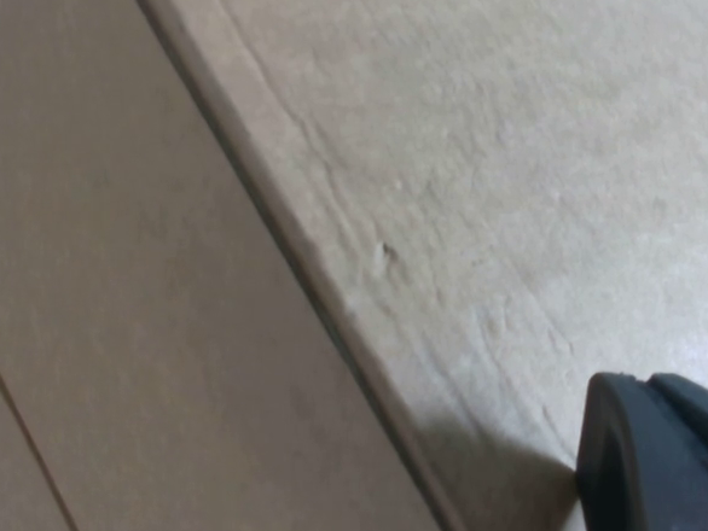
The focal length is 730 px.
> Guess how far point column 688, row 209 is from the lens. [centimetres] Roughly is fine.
22
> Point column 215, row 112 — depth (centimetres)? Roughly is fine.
13
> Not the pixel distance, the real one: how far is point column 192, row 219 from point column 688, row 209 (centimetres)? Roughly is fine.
15
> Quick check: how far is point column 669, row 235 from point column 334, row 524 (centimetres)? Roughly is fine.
13
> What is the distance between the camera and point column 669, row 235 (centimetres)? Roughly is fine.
20
